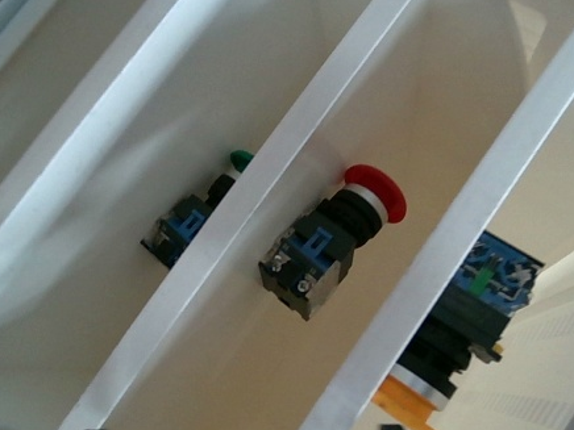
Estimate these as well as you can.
nearest pick (the spot at (24,174), the green-capped button) = spot at (24,174)
farther target (the red-capped button, the spot at (13,237)) = red-capped button
the spot at (271,171) depth (from camera) (centimeters) = 17
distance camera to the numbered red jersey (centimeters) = Not in the image.
camera-nearest of the spot at (38,200) and the spot at (219,26) = spot at (38,200)
